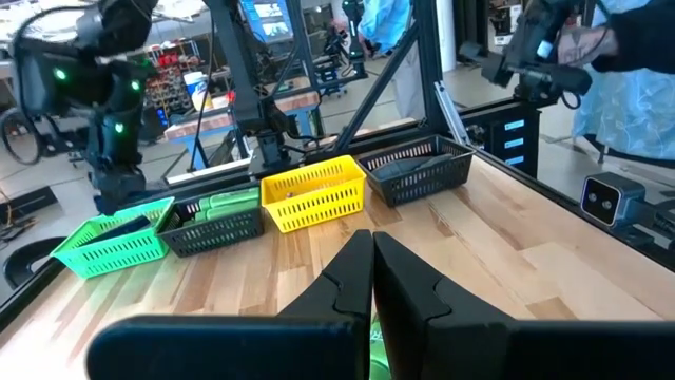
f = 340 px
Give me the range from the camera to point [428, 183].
50.6 cm
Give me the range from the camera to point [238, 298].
39.8 cm
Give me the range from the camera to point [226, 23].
61.0 cm
